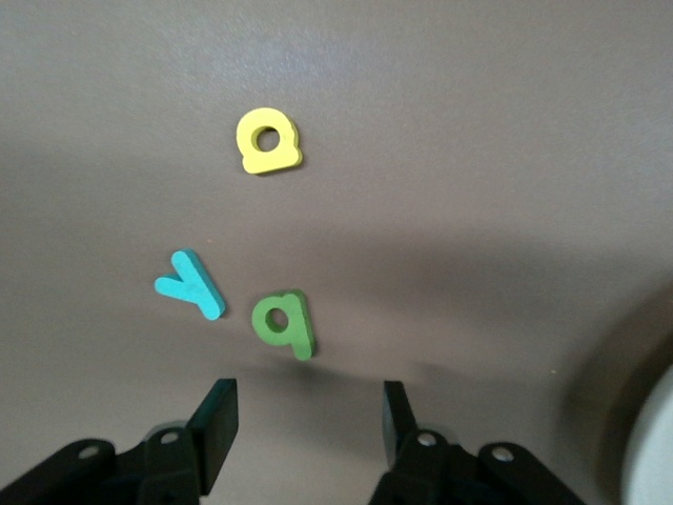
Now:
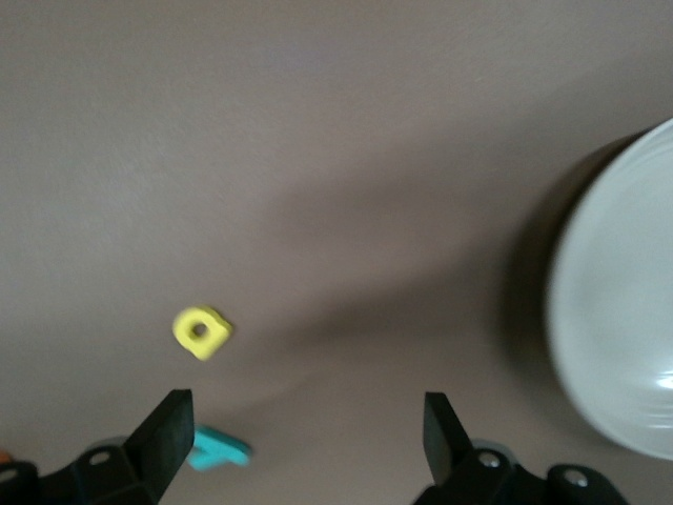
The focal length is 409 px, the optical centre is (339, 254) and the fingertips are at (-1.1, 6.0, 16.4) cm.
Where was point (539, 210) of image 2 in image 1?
out of view
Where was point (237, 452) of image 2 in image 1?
[210, 300]
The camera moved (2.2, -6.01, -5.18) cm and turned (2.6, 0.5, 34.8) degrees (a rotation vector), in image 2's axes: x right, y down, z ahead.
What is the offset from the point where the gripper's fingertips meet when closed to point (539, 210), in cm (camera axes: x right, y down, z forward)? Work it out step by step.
In image 1: out of view, so can't triangulate
Estimated depth: about 22.4 cm
Right of the camera = (x - centre x) * depth / focal length = (539 - 339) * 22.4 / 409 = 11.0 cm
Down from the camera = (y - centre y) * depth / focal length = (210 - 254) * 22.4 / 409 = -2.4 cm
From the fingertips = (right, down, depth) - fingertips = (11.0, -2.4, 22.4) - (-1.1, 6.0, 16.4) = (12.1, -8.4, 6.0) cm
Between the fingers? no
